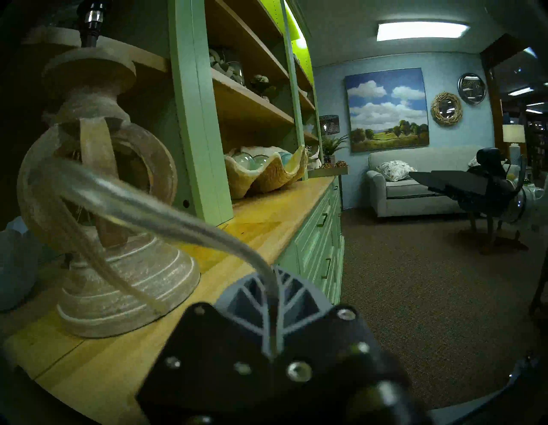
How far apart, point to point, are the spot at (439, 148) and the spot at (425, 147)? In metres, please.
Roughly 0.21 metres.

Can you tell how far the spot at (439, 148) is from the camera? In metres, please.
Roughly 2.64 metres.

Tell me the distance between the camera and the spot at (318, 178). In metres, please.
Roughly 1.24 metres.

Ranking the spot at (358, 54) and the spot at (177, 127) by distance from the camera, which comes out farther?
The spot at (358, 54).

